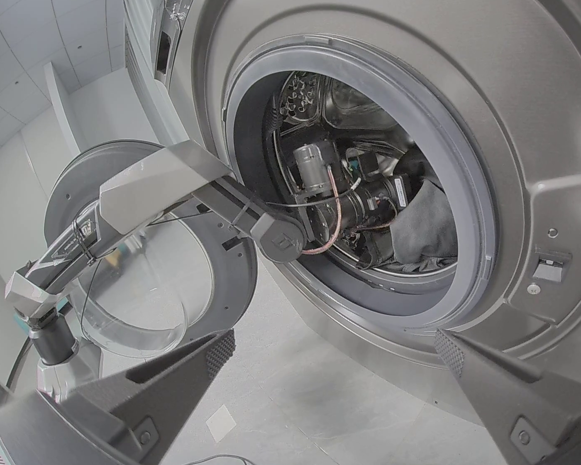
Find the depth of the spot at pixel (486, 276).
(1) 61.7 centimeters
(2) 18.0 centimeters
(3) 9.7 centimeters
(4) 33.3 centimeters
3
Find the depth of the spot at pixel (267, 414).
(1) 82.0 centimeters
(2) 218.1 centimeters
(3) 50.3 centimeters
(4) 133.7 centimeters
3
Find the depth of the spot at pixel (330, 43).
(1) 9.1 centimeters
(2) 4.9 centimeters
1
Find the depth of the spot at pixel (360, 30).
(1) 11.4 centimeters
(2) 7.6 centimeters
2
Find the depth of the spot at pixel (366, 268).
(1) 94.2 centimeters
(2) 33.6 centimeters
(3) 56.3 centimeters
2
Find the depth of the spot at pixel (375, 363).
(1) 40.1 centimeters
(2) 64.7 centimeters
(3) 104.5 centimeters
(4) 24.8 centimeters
1
